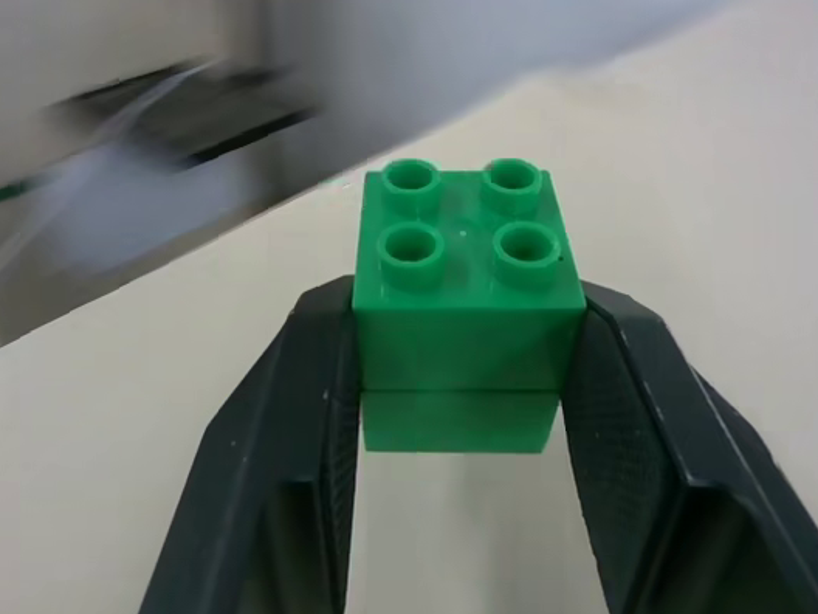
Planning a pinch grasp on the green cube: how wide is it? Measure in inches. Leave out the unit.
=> 1.2
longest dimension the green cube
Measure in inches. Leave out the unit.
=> 1.8
